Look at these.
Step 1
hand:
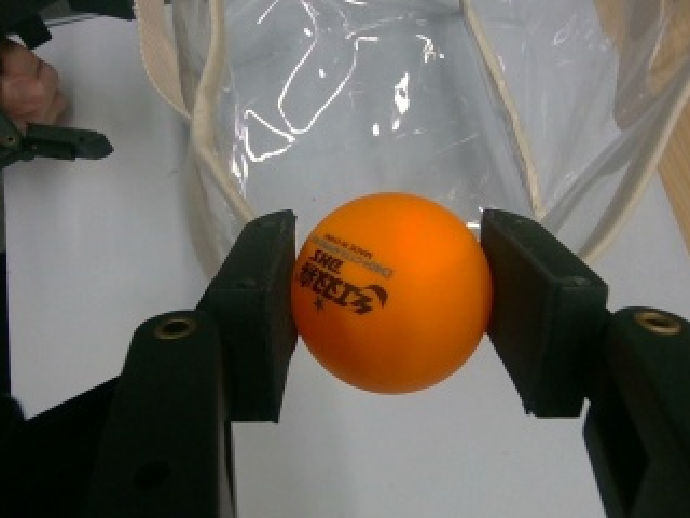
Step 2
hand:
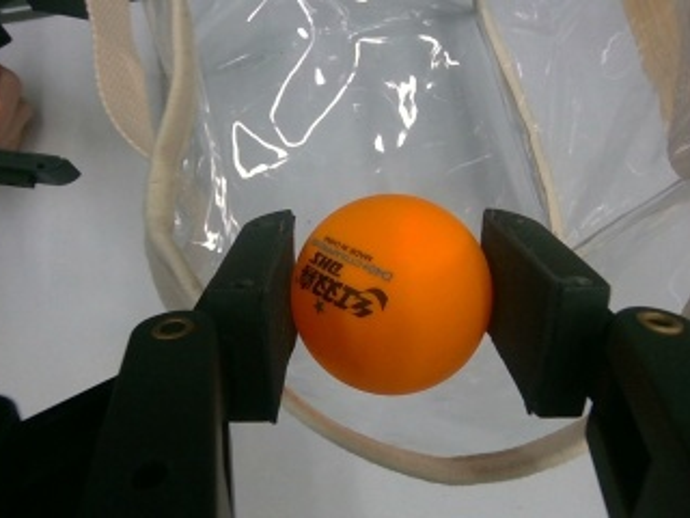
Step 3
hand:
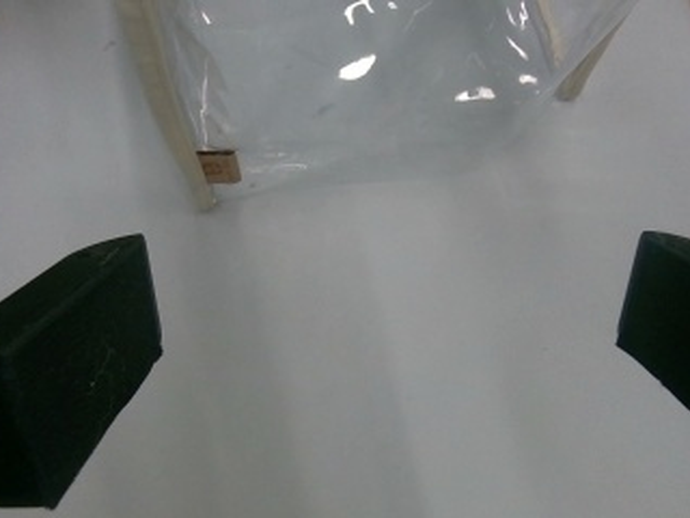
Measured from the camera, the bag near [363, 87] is 28.5 cm away.
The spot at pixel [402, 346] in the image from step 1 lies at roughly 8.8 cm from the camera.
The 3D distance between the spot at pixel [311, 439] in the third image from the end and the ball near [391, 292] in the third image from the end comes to 25.9 cm.
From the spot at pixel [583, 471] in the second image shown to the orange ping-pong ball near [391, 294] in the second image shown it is 27.1 cm.
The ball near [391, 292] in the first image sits 8.7 cm from the camera.
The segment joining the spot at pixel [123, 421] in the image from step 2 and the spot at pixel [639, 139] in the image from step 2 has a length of 37.0 cm.
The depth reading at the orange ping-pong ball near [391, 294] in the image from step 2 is 8.7 cm.
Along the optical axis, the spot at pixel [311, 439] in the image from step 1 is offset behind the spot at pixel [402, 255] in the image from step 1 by 22.8 cm.
